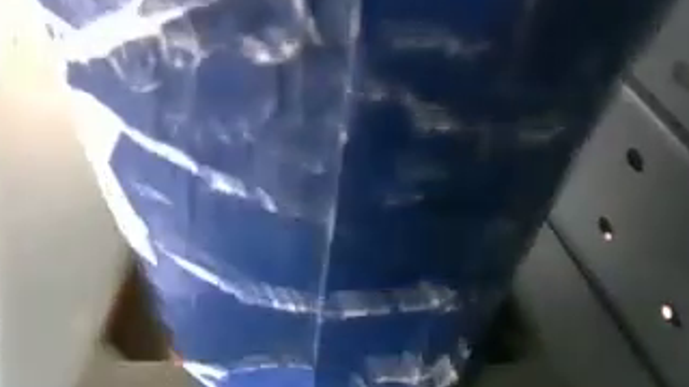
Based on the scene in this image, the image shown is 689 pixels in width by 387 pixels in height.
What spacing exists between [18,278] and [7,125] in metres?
0.063

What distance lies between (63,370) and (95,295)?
2.4 cm

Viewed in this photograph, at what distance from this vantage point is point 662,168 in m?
0.162

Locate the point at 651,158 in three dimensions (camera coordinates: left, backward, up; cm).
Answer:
(-6.6, -16.5, 0.8)

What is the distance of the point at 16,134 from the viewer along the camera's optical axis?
235 mm

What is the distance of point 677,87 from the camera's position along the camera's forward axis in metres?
0.152

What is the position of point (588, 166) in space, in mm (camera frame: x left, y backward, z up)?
(-60, -186, 7)

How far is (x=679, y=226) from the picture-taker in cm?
16.2

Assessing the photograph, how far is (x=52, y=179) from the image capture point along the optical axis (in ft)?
0.743

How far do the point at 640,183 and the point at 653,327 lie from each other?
0.036 metres

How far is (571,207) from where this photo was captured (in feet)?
0.651

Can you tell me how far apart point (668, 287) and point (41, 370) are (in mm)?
160

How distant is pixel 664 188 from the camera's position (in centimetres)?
16.3

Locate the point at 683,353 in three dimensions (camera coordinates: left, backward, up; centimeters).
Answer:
(-7.5, -17.1, -3.6)

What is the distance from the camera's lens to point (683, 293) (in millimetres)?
166

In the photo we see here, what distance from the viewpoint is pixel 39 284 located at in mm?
205
